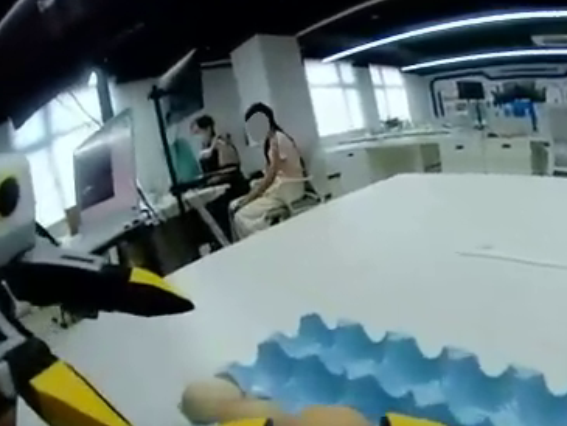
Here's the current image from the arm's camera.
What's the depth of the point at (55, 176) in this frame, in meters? Approximately 3.469 meters
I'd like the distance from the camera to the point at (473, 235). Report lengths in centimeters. Approximately 45.5 centimeters
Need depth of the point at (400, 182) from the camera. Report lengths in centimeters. Approximately 101.7 centimeters
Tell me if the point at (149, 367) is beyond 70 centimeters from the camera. No
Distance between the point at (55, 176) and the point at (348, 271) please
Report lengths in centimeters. Approximately 435.8 centimeters
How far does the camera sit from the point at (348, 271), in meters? Approximately 0.440 meters
